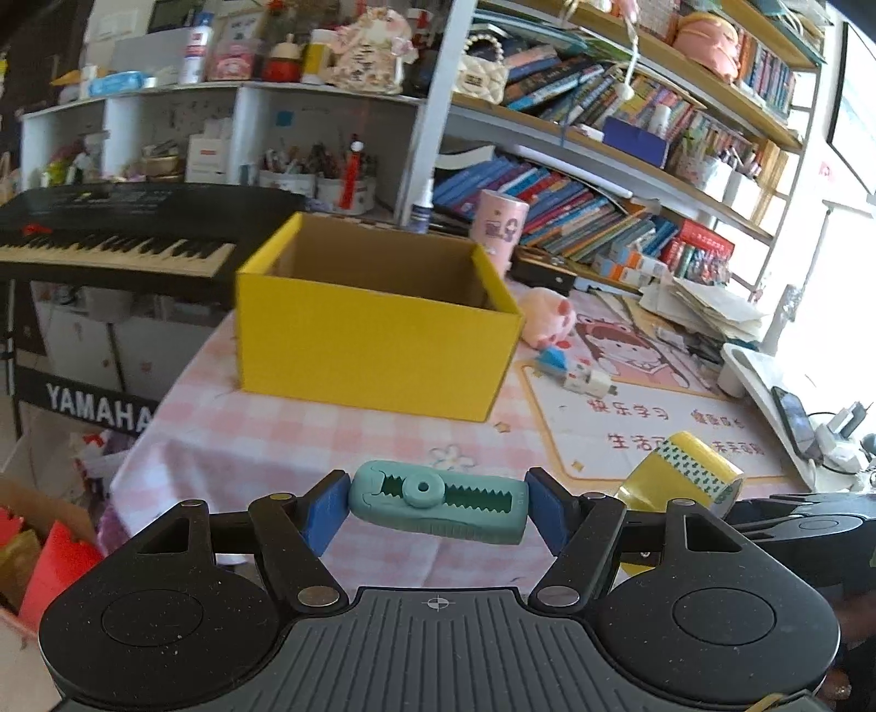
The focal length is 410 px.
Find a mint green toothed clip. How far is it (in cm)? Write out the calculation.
Location: (397, 495)
Endpoints: (350, 489), (526, 514)
Span in the image = √((526 − 350)² + (514 − 489)²) = 178 px
Real span ≈ 5.5 cm
Depth = focal length × real span / span in the image = 410 × 5.5 / 178 = 12.7 cm
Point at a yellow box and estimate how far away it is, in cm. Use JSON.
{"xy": [357, 315], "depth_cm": 31.3}
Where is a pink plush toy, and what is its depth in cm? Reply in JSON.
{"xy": [548, 313], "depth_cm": 52.5}
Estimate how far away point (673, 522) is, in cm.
7.9
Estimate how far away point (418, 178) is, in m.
0.712
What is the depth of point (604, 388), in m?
0.479
